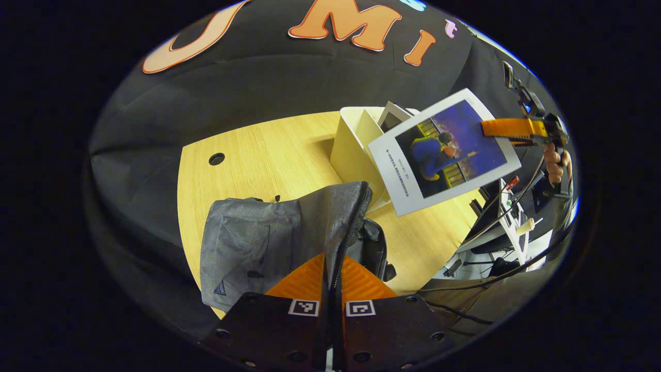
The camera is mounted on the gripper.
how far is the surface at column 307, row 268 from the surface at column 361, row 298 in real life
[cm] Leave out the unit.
4.6
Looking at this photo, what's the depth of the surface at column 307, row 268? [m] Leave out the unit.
0.101
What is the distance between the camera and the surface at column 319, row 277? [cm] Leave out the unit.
9.1
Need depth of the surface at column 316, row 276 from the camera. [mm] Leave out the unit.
92
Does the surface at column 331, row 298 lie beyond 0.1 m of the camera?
No.
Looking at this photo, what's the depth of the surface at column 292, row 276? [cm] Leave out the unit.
8.9
